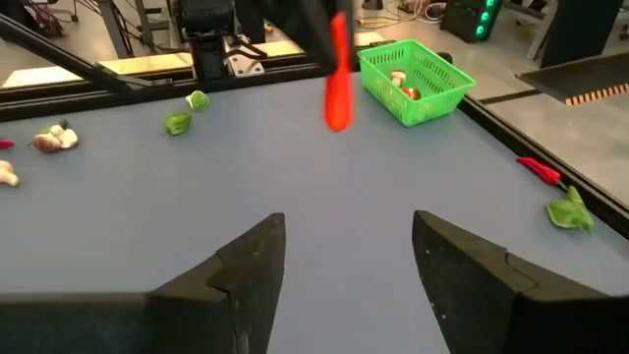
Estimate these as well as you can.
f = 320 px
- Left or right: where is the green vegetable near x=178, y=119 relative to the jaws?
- Left.
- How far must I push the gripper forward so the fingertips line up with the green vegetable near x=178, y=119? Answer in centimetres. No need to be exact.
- 34 centimetres.
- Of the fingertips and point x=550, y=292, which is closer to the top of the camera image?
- The fingertips.
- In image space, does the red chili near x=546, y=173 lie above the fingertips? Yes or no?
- Yes.
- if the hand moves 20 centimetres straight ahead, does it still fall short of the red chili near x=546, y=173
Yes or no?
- Yes.
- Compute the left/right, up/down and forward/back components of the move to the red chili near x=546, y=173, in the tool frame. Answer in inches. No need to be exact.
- Right by 11 inches, then down by 3 inches, then forward by 10 inches.
